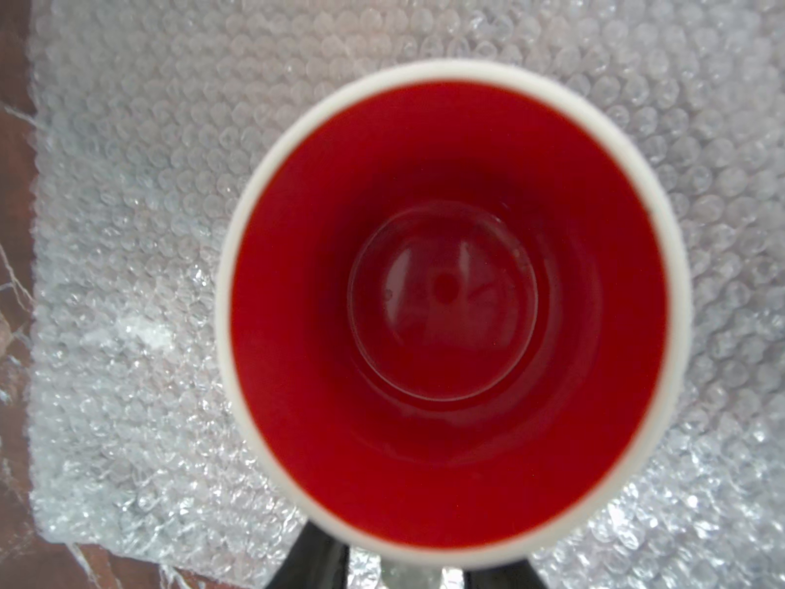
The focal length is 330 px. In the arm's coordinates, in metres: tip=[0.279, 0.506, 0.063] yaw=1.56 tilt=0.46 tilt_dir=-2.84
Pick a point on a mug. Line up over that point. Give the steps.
Mug: pixel (454, 291)
Going straight down, the gripper lands at: (420, 420)
Offset right in the picture ≈ 0.013 m
Offset up in the picture ≈ 0.051 m
Picture right, in the arm's axes = (cos(yaw), sin(yaw)) = (cos(1.56), sin(1.56)) = (0.011, 1.000)
Picture up, in the arm's axes = (-sin(yaw), cos(yaw)) = (-1.000, 0.011)
Move = offset right × picture right + offset up × picture up = 0.013 × (0.011, 1.000) + 0.051 × (-1.000, 0.011) = (-0.051, 0.014) m
New position = tip + move = (0.279, 0.506) + (-0.051, 0.014) = (0.228, 0.520) m
Distance to move = √((-0.051)² + 0.014²) = 0.053 m
Lined up already (within 0.02 m)? 0.053 ≥ 0.02, so no
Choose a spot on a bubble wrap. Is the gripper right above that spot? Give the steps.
Bubble wrap: pixel (742, 89)
Going straight down, the gripper lands at: (420, 420)
Offset right in the picture ≈ 0.119 m
Offset up in the picture ≈ 0.122 m
Picture right, in the arm's axes = (cos(yaw), sin(yaw)) = (cos(1.56), sin(1.56)) = (0.011, 1.000)
Picture up, in the arm's axes = (-sin(yaw), cos(yaw)) = (-1.000, 0.011)
Move = offset right × picture right + offset up × picture up = 0.119 × (0.011, 1.000) + 0.122 × (-1.000, 0.011) = (-0.121, 0.120) m
New position = tip + move = (0.279, 0.506) + (-0.121, 0.120) = (0.158, 0.626) m
Distance to move = √((-0.121)² + 0.120²) = 0.170 m
Lined up (within 0.02 m)? 0.170 ≥ 0.02, so no
